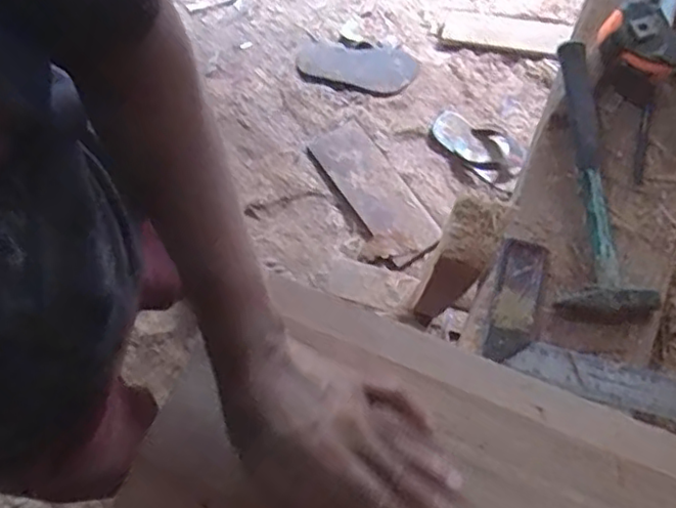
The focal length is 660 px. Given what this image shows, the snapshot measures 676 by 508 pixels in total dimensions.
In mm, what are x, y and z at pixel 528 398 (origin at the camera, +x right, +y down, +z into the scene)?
(148, 112, 508)

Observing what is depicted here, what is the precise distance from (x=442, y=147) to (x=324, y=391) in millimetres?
1037

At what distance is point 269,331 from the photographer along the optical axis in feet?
1.482

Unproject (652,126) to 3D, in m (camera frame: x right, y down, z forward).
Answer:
(0.306, -0.124, 0.630)

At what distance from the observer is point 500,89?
1.427 m

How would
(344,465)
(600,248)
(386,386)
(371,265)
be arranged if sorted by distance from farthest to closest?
(371,265) > (600,248) > (386,386) > (344,465)

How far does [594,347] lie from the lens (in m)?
0.578

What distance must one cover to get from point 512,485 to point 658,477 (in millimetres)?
105

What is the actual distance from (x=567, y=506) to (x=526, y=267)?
21.2cm

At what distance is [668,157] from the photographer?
2.039 ft

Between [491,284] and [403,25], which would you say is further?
[403,25]

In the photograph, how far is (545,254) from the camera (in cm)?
59.7

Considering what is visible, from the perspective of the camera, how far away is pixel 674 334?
0.610 meters

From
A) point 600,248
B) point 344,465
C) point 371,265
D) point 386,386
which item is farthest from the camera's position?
point 371,265

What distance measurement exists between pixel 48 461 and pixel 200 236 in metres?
0.388

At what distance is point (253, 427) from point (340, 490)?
7.0 cm

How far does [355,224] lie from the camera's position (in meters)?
1.381

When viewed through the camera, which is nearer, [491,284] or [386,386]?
[386,386]

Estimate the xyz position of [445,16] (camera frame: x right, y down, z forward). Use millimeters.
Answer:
(241, -532, 1476)

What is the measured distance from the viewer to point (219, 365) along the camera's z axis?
0.450m

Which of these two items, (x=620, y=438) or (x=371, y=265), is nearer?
(x=620, y=438)

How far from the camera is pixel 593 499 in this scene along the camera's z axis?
0.470 m

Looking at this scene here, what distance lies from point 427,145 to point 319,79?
10.87 inches
